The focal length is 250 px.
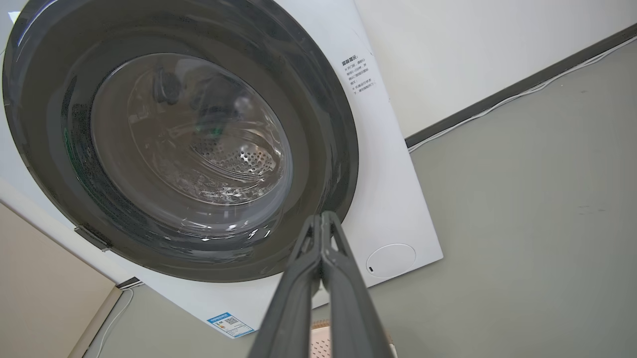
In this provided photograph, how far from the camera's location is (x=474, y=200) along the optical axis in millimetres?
607

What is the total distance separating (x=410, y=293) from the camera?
1.715 feet

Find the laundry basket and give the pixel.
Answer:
[319, 343]

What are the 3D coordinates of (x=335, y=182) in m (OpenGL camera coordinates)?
(0.027, -0.007, -0.383)

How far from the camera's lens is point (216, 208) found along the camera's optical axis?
457 mm

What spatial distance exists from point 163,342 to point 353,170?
2.832ft

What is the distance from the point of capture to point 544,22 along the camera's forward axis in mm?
631

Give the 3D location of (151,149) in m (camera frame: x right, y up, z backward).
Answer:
(-0.278, 0.047, -0.403)

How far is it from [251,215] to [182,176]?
14.0cm

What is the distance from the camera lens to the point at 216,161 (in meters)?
0.43

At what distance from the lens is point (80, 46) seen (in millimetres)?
275

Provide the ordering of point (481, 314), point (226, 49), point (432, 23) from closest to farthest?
point (226, 49) → point (481, 314) → point (432, 23)

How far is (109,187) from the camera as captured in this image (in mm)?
397

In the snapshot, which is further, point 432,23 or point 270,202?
point 432,23

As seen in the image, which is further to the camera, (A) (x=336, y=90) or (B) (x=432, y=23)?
(B) (x=432, y=23)

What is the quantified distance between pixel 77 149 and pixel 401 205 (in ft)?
1.79

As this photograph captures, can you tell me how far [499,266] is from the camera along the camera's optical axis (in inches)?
18.72

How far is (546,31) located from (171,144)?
979 mm
